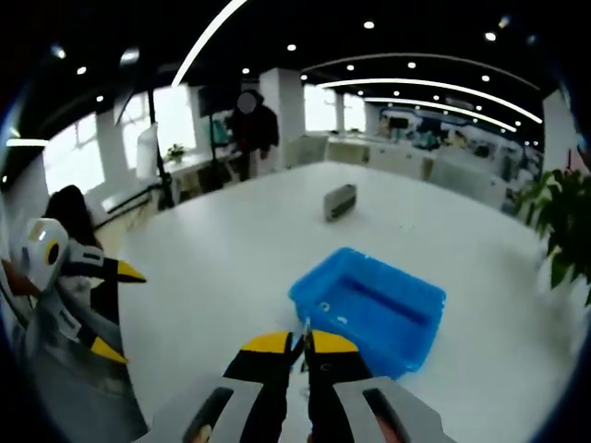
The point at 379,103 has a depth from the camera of 454.3 cm.
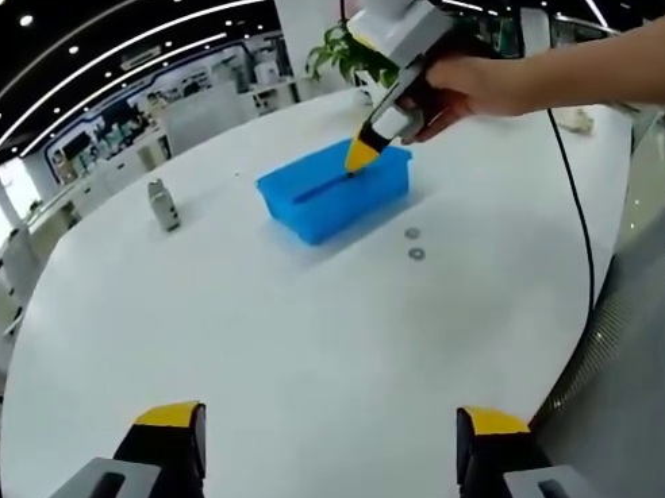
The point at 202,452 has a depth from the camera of 8.0 cm.
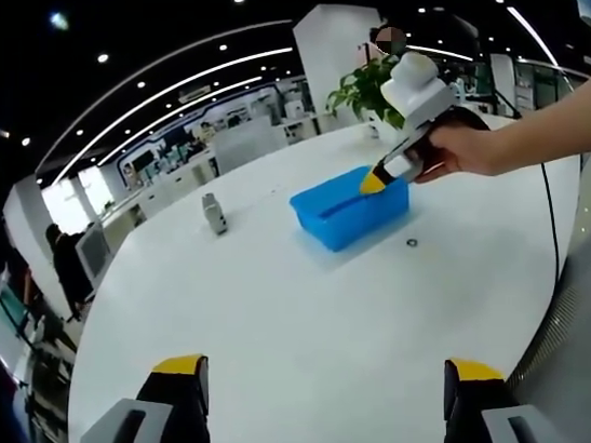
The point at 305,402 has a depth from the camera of 15.0 cm.
